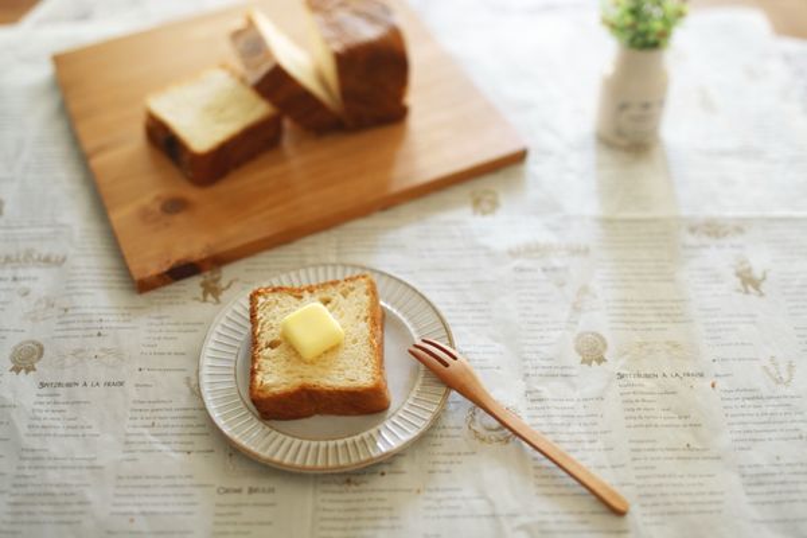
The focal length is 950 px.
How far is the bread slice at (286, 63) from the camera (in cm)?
70.9
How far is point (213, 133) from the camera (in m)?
0.701
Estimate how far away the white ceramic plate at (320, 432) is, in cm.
54.4
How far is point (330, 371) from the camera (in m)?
0.544
